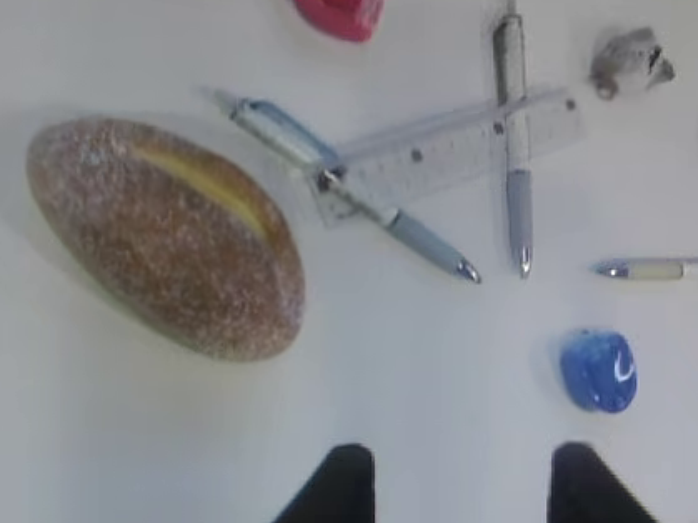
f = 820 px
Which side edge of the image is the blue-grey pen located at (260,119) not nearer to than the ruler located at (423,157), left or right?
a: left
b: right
b: right

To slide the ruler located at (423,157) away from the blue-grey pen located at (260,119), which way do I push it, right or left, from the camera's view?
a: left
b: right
b: right

